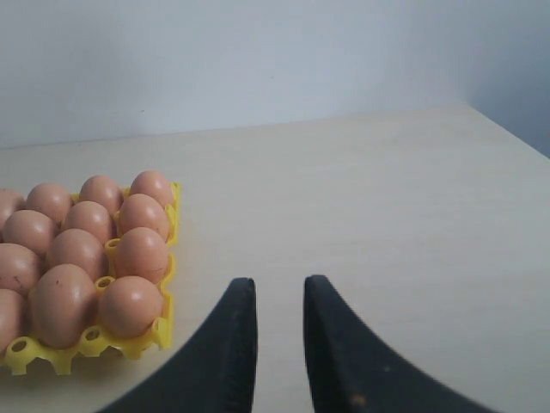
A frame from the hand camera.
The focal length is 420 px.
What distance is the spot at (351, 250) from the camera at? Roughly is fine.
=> 42 cm
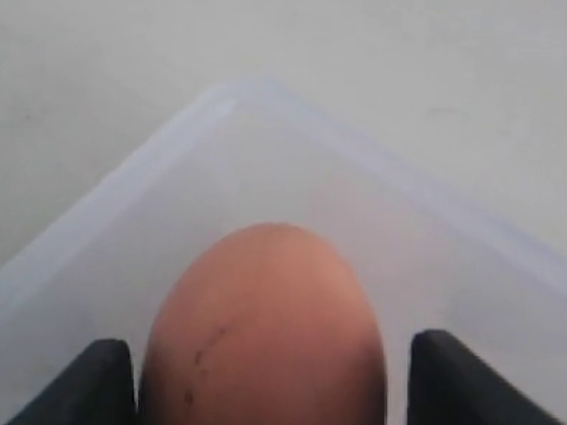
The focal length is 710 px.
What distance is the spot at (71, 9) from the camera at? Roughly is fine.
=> 22 cm
